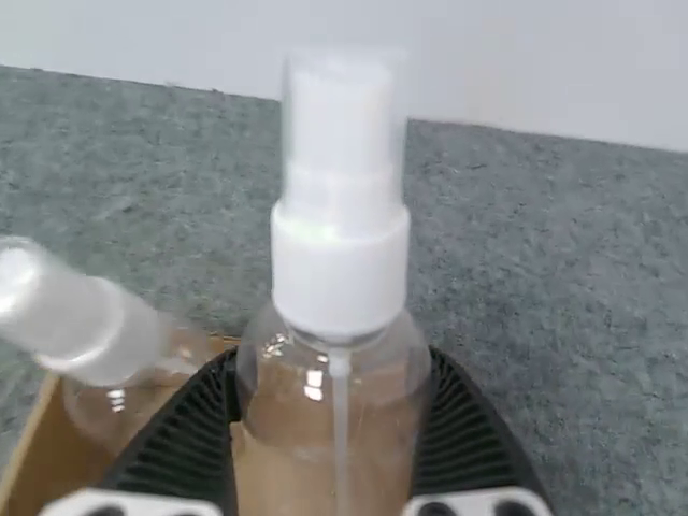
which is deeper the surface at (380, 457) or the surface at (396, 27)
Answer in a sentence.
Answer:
Comparing the surface at (380, 457) with the surface at (396, 27), the object at greater depth is the surface at (396, 27).
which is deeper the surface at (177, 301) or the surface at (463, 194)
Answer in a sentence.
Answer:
Comparing the surface at (177, 301) with the surface at (463, 194), the object at greater depth is the surface at (463, 194).
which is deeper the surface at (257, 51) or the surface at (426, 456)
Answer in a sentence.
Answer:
Comparing the surface at (257, 51) with the surface at (426, 456), the object at greater depth is the surface at (257, 51).
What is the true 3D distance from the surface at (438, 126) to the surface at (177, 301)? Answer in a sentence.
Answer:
The 3D distance between the surface at (438, 126) and the surface at (177, 301) comes to 220 mm.
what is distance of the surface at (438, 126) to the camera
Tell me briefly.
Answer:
The surface at (438, 126) is at a depth of 359 mm.
